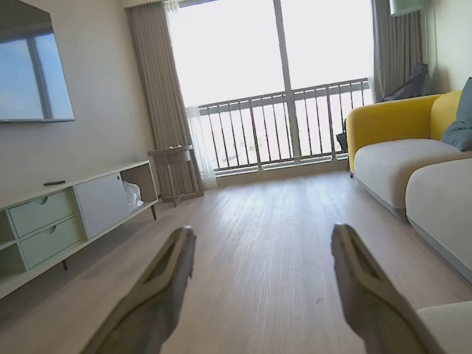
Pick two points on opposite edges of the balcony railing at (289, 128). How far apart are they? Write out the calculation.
Actual span ≈ 80.1 cm
Edges: (283, 92), (295, 162)
Span in pixels = √((295 - 283)² + (162 - 92)²) = 71 px
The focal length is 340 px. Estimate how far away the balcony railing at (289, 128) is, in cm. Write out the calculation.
Distance = focal length · actual span / span in pixels = 340 · 80.1 / 71 = 383.6 cm
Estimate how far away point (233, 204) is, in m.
2.820
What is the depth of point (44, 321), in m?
1.377
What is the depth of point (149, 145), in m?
3.539
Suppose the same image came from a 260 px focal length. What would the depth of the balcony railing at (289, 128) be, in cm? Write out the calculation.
Distance = focal length · actual span / span in pixels = 260 · 80.1 / 71 = 293.3 cm
